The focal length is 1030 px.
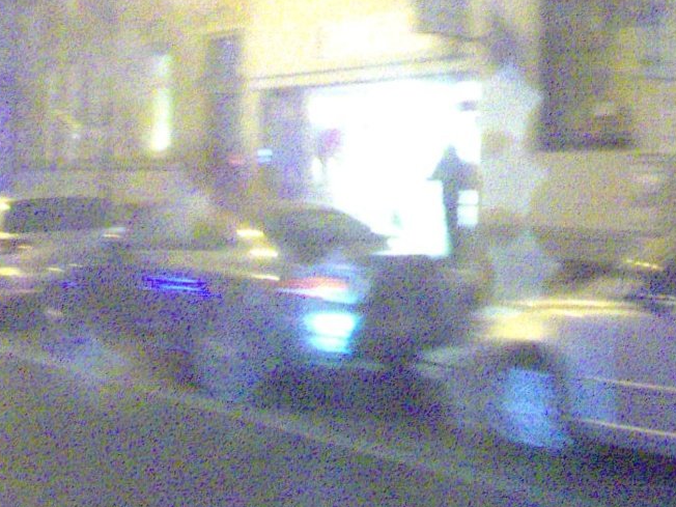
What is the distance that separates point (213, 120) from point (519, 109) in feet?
24.5

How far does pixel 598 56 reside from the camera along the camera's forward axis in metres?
11.6

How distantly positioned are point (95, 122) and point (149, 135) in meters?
1.54

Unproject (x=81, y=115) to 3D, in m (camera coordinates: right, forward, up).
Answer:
(-4.74, 21.10, 2.60)

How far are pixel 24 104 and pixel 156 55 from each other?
506 centimetres

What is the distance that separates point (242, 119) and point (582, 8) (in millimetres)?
6550

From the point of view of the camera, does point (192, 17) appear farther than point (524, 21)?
Yes

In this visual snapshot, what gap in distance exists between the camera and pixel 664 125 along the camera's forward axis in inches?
393

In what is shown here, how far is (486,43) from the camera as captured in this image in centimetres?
1204

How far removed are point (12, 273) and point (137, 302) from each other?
3.39 meters

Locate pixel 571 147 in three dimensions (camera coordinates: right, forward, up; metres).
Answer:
(2.59, 11.27, 1.13)

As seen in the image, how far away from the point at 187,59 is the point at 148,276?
33.2 ft

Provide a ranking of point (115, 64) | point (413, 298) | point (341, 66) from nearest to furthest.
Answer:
point (413, 298)
point (341, 66)
point (115, 64)

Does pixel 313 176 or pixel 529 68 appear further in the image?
pixel 313 176

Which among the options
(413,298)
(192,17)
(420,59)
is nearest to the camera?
(413,298)

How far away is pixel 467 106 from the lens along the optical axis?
1355cm

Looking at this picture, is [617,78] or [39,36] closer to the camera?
[617,78]

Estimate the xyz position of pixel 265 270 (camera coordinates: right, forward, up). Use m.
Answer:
(-0.47, 7.56, -0.11)

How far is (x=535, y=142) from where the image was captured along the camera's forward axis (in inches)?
453

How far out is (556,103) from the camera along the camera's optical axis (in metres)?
11.5

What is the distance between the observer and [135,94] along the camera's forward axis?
19608mm

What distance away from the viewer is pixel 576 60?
38.9 ft

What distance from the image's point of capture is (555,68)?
11.5 meters
